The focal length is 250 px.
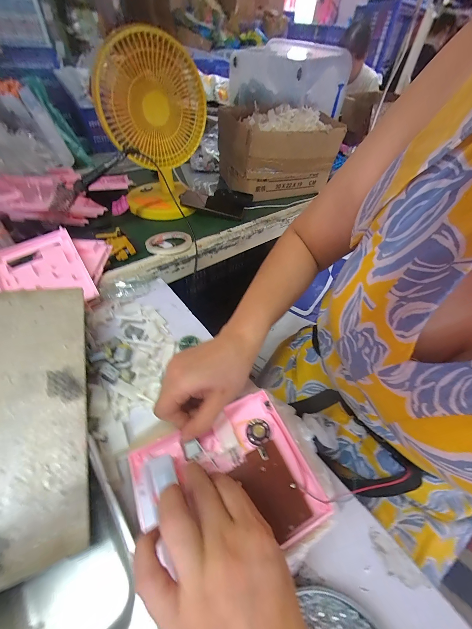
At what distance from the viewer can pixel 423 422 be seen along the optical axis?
0.642 ft

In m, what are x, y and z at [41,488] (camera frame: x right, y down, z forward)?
(-0.176, 0.158, 0.223)

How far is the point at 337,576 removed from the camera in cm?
23.0

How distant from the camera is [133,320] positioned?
402 mm

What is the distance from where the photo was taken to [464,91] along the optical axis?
16.4 cm

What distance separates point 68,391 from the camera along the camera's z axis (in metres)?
0.27

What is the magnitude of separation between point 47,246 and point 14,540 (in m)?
0.41

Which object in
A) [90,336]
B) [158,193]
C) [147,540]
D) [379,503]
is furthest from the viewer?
[158,193]

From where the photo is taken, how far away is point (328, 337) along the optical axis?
38.2cm

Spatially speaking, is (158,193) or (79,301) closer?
(79,301)

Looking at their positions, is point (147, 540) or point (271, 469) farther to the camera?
point (271, 469)

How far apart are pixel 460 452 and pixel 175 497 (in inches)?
8.24

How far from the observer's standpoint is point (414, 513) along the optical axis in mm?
305

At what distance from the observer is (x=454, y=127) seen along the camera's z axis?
16.8 centimetres

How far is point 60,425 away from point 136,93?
0.58 meters

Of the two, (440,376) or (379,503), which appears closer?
(440,376)

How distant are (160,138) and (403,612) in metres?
0.79

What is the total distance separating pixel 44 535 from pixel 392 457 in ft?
1.25

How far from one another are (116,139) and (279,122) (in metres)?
0.45

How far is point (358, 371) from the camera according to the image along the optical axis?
24.1 cm

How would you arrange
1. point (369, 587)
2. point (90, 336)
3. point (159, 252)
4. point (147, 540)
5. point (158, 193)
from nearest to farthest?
point (147, 540) → point (369, 587) → point (90, 336) → point (159, 252) → point (158, 193)

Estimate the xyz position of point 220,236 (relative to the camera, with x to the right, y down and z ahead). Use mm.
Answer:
(-37, -183, 580)

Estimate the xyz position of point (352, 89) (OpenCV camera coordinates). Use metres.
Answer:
(0.726, -1.398, 1.533)
